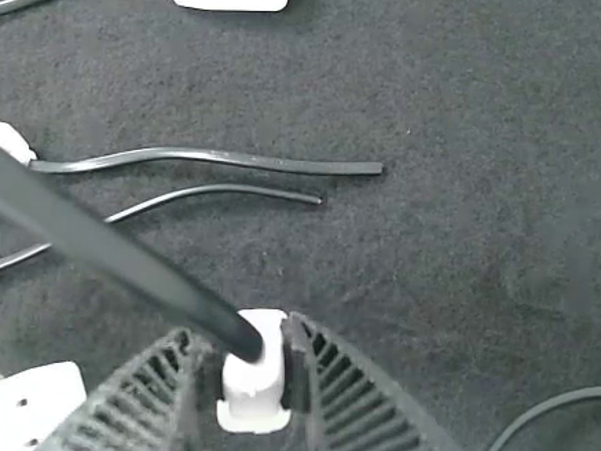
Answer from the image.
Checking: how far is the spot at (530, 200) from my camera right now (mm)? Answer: 200 millimetres
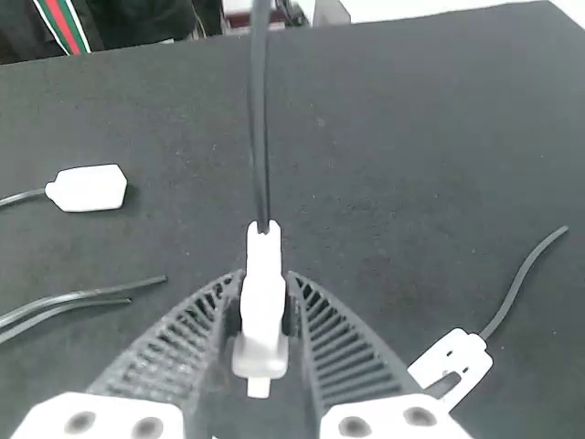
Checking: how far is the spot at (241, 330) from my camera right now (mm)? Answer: 120 millimetres
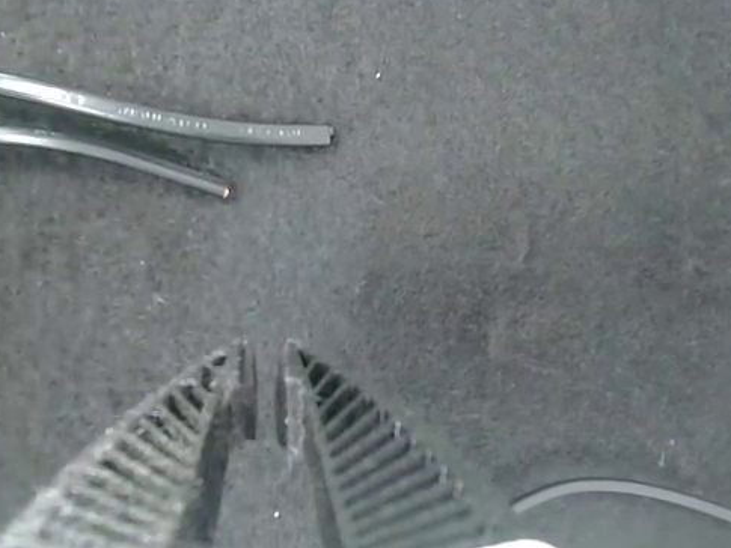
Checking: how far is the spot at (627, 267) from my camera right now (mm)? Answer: 158 millimetres
